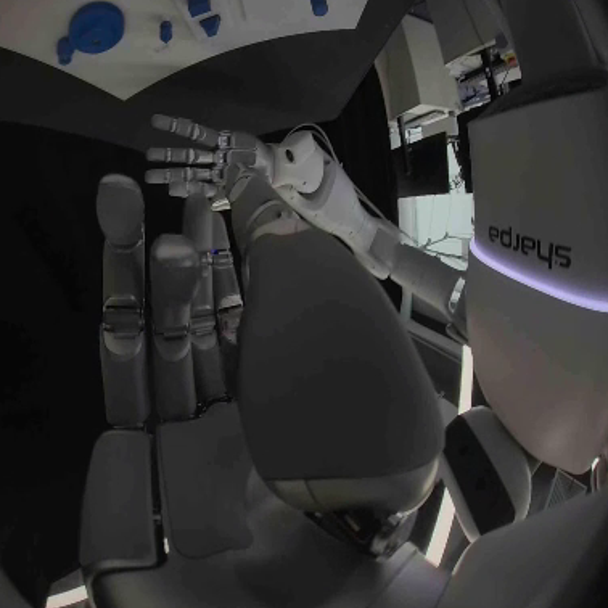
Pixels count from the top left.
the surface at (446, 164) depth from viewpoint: 122.0 cm
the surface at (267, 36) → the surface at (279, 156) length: 16.5 cm
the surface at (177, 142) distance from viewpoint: 42.7 cm
